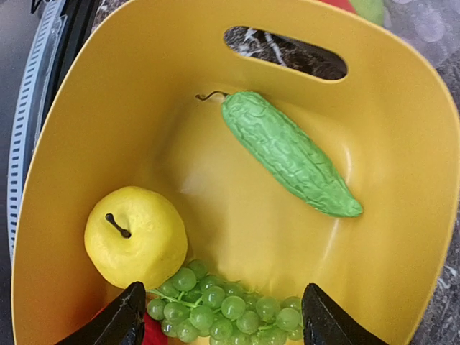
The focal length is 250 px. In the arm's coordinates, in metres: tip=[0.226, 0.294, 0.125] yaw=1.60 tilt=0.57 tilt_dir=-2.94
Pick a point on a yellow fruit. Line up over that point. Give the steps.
Yellow fruit: pixel (134, 231)
Where the gripper would land: (239, 248)
Error right in the picture ≈ -0.063 m
Error up in the picture ≈ 0.020 m
Picture right, in the arm's axes = (cos(yaw), sin(yaw)) = (cos(1.60), sin(1.60)) = (-0.029, 1.000)
Picture up, in the arm's axes = (-sin(yaw), cos(yaw)) = (-1.000, -0.029)
Move = error right × picture right + error up × picture up = -0.063 × (-0.029, 1.000) + 0.020 × (-1.000, -0.029) = (-0.018, -0.064) m
Goal = tip + move = (0.226, 0.294) + (-0.018, -0.064) = (0.208, 0.230) m
Distance to move = √((-0.018)² + (-0.064)²) = 0.066 m
Already lined up (within 0.02 m)? 0.066 ≥ 0.02, so no
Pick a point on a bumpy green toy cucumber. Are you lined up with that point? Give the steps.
Bumpy green toy cucumber: pixel (270, 136)
Where the gripper would land: (239, 248)
Error right in the picture ≈ 0.026 m
Error up in the picture ≈ 0.085 m
Picture right, in the arm's axes = (cos(yaw), sin(yaw)) = (cos(1.60), sin(1.60)) = (-0.029, 1.000)
Picture up, in the arm's axes = (-sin(yaw), cos(yaw)) = (-1.000, -0.029)
Move = error right × picture right + error up × picture up = 0.026 × (-0.029, 1.000) + 0.085 × (-1.000, -0.029) = (-0.086, 0.024) m
Goal = tip + move = (0.226, 0.294) + (-0.086, 0.024) = (0.140, 0.318) m
Distance to move = √((-0.086)² + 0.024²) = 0.089 m
Lined up (within 0.02 m)? 0.089 ≥ 0.02, so no
